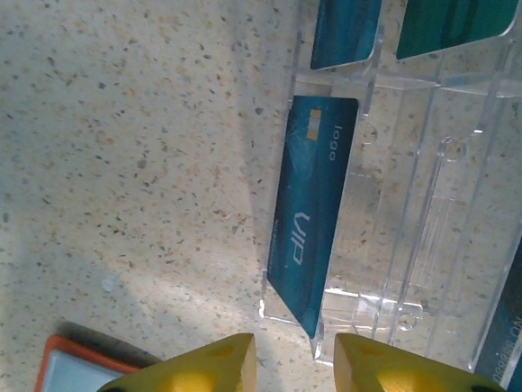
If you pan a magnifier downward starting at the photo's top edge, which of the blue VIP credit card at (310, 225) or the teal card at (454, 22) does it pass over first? the teal card
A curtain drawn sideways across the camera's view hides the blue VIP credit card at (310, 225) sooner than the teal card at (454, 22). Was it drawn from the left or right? left
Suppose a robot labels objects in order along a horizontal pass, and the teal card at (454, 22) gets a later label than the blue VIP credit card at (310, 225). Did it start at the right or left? left
